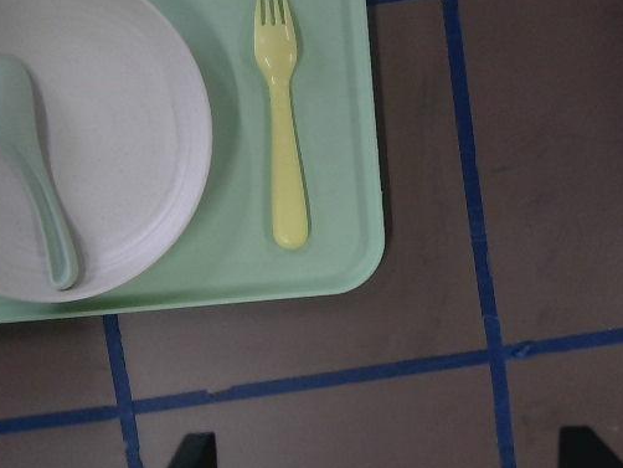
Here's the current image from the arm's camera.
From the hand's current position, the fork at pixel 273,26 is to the left.
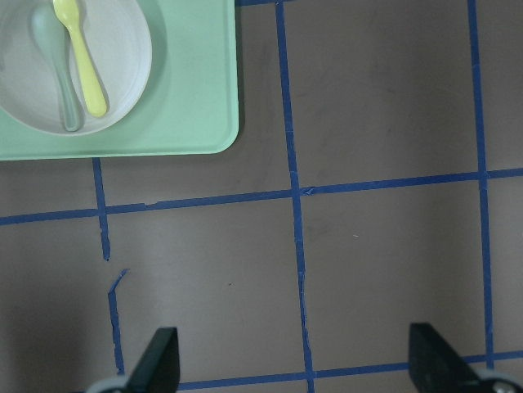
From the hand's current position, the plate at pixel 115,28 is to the left.
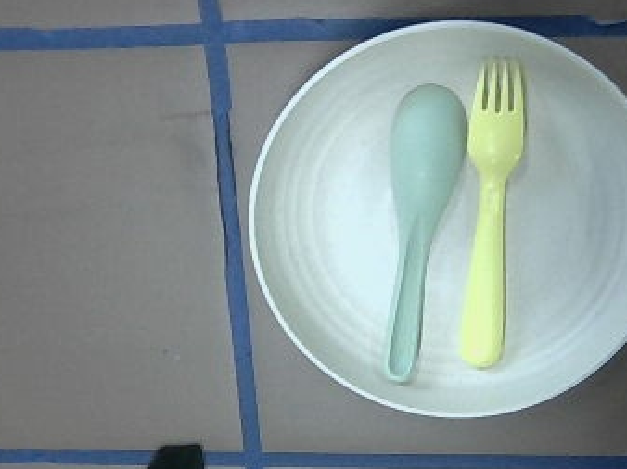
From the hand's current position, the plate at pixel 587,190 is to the right.
